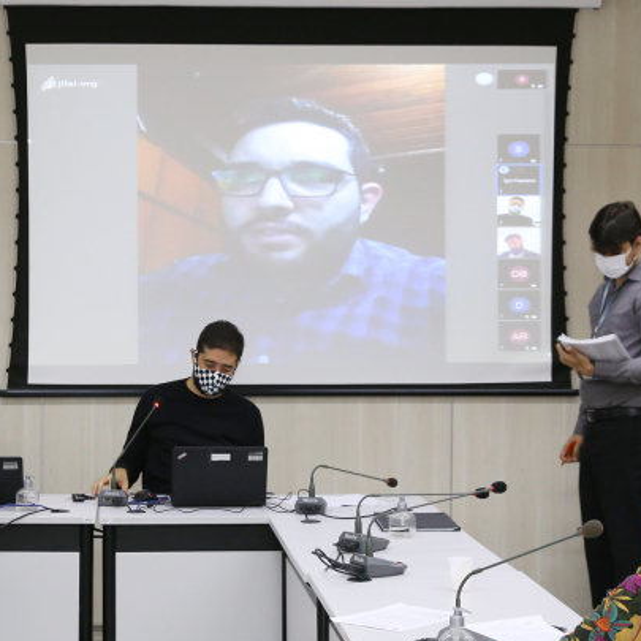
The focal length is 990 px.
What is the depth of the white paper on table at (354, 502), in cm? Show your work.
Edges: (327, 504), (397, 498)
Physical size ≈ 25.5 cm
Size in the image = √((397 − 327)² + (504 − 498)²) = 70 px
Depth = focal length × physical size / size in the image = 990 × 25.5 / 70 = 360.6 cm
